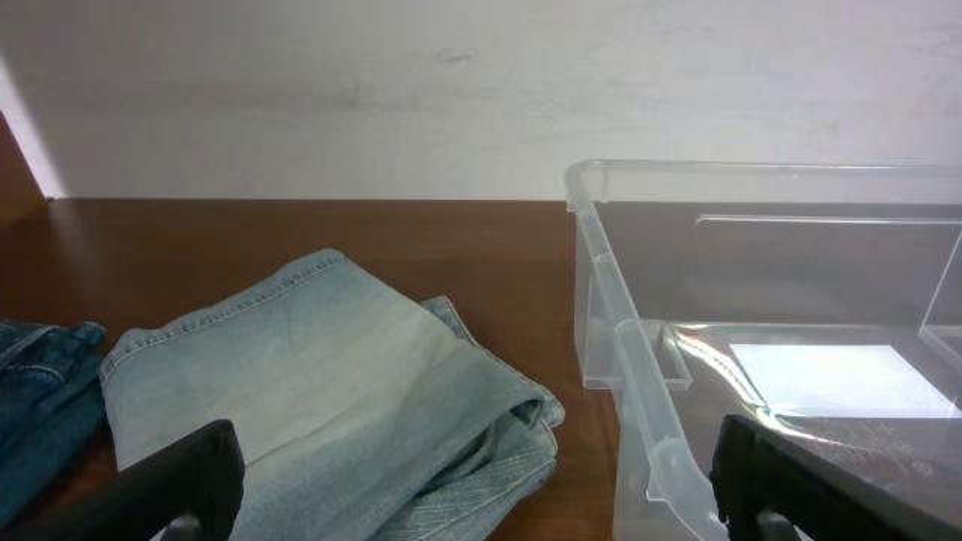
When the dark blue garment @ <51, 400> is moved to the light-blue denim garment @ <393, 426>, does it go right or left in the photo?
Answer:
Right.
Does a 9cm forward stroke of the gripper leave the fingertips short of the light-blue denim garment @ <393, 426>? Write 1 for yes and 0 for no.
Answer:
1
Would the fingertips go beyond being level with the dark blue garment @ <51, 400> if the gripper moved 10cm the way it points? Write 1 for yes and 0 for no.
Answer:
0
